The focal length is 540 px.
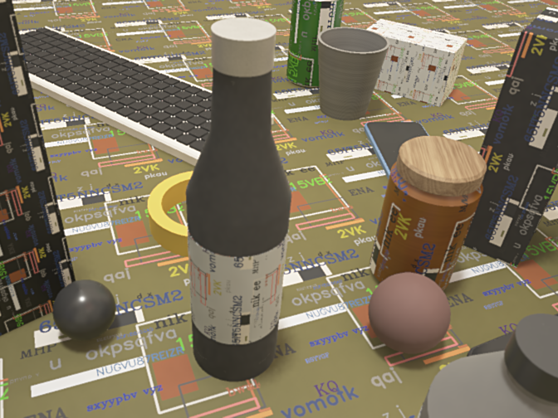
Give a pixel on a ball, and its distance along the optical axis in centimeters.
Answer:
(84, 309), 35.9 centimeters

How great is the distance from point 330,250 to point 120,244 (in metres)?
0.18

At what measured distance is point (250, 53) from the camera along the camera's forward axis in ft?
0.80

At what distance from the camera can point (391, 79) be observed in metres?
0.73

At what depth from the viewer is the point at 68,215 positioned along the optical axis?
49.4cm

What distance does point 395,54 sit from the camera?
71.2 centimetres

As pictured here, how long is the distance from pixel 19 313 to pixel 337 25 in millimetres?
515

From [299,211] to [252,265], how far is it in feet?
0.73

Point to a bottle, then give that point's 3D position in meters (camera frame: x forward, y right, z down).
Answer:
(238,211), at (0.281, -0.021, 0.001)

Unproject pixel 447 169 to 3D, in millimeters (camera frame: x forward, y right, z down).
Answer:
(379, 117, -27)

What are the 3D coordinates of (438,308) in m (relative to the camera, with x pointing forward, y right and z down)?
(0.367, 0.106, 0.067)

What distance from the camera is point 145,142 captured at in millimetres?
599

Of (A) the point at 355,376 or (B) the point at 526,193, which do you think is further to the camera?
(B) the point at 526,193

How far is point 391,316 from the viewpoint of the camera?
0.37 meters

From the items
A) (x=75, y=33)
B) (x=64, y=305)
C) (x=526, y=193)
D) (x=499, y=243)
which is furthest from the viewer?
(x=75, y=33)

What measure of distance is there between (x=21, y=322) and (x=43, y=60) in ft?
1.50

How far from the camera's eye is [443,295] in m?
0.38

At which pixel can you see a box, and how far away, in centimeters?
[418, 62], 70.3 centimeters

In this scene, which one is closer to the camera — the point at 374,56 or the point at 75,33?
the point at 374,56

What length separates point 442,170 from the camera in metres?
0.38
